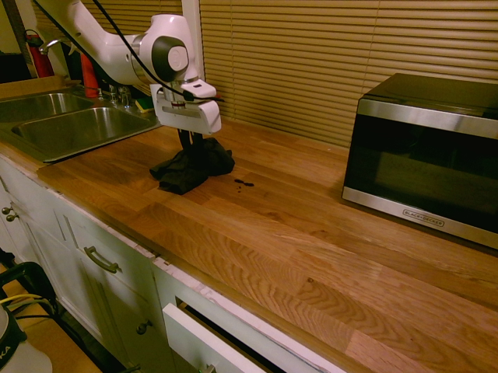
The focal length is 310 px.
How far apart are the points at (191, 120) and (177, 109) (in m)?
0.056
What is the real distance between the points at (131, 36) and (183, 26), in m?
0.111
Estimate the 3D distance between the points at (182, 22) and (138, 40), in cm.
11.6
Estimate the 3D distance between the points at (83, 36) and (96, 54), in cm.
4.6
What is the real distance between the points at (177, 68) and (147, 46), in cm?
6.8
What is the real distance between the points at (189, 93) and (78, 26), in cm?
22.8
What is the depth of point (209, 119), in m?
0.686
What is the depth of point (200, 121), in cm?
71.0
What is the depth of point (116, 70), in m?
0.605
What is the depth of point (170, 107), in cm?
76.5
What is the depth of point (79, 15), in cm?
52.5
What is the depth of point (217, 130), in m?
0.712
